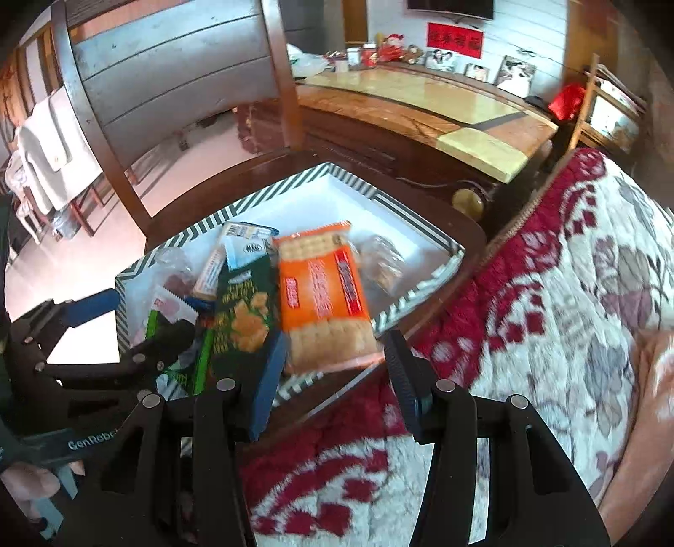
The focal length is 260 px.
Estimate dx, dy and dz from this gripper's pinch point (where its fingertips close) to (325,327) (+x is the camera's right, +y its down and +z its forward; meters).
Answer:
(-0.006, -0.004, 0.032)

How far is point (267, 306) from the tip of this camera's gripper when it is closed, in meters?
0.07

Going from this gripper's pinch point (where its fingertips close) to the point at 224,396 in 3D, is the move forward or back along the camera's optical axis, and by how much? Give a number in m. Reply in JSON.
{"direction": "back", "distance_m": 0.060}

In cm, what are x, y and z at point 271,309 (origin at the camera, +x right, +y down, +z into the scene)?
(-4.2, 2.3, 17.3)

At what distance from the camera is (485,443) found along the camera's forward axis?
0.488ft

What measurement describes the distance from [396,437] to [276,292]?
0.15 meters

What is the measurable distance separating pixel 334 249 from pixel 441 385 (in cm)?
13.9

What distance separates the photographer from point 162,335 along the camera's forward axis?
0.11 meters

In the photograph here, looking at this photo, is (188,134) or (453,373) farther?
(188,134)

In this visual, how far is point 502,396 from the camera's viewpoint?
0.584 ft

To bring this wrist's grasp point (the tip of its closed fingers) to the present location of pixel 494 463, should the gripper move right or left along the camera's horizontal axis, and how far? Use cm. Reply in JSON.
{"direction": "right", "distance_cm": 4.6}

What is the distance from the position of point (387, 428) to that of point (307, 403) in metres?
0.07

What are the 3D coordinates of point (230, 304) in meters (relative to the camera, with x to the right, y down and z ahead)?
(-0.077, 0.021, 0.183)

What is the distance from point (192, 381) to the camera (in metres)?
0.16

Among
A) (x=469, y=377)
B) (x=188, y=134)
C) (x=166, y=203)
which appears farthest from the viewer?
(x=188, y=134)

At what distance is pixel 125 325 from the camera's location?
0.683ft

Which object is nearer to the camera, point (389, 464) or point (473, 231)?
point (389, 464)

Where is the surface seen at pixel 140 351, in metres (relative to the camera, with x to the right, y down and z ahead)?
(-0.094, 0.037, 0.097)

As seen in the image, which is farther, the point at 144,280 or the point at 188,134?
the point at 188,134

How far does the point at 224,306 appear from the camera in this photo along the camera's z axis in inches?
7.20

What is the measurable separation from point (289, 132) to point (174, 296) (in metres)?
0.36

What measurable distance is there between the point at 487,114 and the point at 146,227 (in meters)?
0.91

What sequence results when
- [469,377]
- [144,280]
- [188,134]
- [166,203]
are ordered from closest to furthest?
1. [469,377]
2. [144,280]
3. [166,203]
4. [188,134]

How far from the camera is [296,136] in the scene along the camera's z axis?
1.420ft

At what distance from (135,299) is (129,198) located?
0.553 ft

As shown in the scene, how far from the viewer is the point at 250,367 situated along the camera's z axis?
0.283ft

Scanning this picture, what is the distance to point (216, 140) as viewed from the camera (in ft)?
5.32
